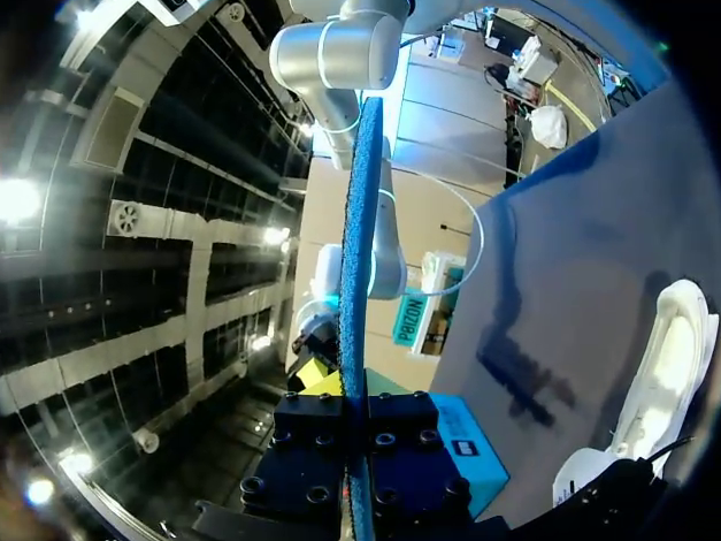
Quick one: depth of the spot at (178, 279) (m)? Looks like 4.471 m.
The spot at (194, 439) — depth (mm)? Roughly 4449 mm.
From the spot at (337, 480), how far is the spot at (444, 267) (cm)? Around 166.7 cm, point to point.
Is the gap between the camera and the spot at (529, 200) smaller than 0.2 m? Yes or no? No.
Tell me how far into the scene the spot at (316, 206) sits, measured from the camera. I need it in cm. I'd estimate 209.2 cm.
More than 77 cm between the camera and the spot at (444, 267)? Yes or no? Yes.
